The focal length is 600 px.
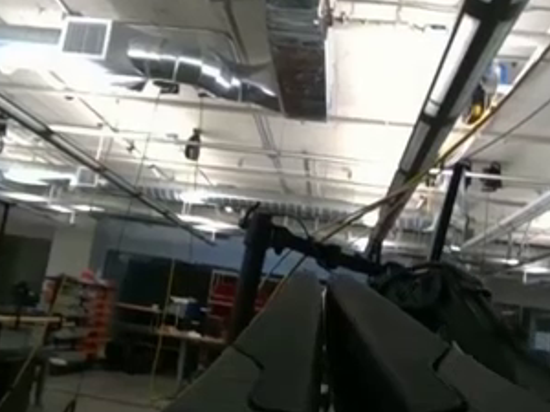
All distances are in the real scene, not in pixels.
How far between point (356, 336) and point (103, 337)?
500.6cm

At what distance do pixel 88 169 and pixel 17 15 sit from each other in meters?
1.818

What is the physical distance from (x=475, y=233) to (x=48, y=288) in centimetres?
347.4

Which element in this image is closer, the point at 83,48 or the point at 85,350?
the point at 83,48

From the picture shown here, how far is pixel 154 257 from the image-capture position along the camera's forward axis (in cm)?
499.5

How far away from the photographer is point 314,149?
15.445 feet

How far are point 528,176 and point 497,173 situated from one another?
0.228 meters

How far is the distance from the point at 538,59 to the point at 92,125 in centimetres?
334.3

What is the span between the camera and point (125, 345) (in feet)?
15.897

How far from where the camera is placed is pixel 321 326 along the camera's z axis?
0.275 feet

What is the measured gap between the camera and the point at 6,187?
4.985m

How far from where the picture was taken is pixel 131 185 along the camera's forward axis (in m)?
5.035

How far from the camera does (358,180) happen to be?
16.431 ft

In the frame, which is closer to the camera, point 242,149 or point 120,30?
point 120,30

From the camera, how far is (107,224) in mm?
5075

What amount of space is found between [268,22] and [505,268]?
3026 millimetres

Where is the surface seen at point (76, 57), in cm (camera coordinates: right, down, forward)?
(-105.2, -78.5, 310.8)

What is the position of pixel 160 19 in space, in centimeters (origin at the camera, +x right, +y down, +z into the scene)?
(-62.8, -102.4, 322.1)

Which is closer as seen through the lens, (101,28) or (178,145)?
(101,28)

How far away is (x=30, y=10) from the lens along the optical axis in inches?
129.50

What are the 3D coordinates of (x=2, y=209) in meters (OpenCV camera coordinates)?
(-2.291, 0.030, 4.965)
